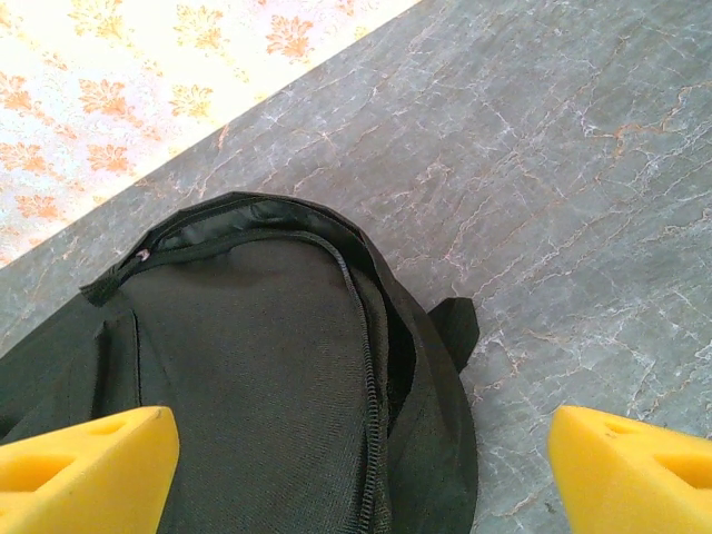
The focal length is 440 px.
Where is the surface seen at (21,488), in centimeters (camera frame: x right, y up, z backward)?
(-5.6, -3.7, -7.1)

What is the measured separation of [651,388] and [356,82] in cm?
37.9

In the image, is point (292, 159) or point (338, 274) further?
point (292, 159)

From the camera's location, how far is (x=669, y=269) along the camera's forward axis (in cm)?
26.9

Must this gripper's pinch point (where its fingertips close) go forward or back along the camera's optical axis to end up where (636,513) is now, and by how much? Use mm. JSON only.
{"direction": "back", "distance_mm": 27}

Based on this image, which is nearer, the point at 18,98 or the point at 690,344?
the point at 690,344

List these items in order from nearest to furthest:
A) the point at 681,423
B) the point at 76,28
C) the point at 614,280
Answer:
the point at 681,423 < the point at 614,280 < the point at 76,28

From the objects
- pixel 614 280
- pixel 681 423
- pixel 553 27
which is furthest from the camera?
pixel 553 27

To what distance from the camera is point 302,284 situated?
0.252m

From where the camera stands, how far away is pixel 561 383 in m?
0.272

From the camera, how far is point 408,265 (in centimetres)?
35.0

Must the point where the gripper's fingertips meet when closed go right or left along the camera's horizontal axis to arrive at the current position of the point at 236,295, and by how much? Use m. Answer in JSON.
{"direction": "left", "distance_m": 0.077}

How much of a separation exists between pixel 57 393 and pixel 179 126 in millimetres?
352

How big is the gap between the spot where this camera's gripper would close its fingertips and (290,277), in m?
0.172

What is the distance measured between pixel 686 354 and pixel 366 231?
24.0 centimetres

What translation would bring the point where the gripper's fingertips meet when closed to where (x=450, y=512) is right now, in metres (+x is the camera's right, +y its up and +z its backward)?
(0.049, -0.103, -0.146)

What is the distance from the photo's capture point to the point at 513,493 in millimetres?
261

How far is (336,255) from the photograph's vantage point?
0.245 m

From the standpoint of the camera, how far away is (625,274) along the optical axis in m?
0.279

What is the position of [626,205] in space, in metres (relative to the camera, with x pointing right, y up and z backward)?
(0.182, 0.040, -0.294)

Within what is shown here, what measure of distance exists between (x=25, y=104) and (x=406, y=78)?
0.420 meters

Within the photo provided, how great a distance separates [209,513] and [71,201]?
0.553m

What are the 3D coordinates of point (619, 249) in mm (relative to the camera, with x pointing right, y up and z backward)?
(171, 9, -286)

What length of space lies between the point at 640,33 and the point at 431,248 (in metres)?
0.234

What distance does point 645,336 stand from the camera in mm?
261

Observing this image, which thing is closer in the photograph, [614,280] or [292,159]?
[614,280]

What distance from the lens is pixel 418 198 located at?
370mm
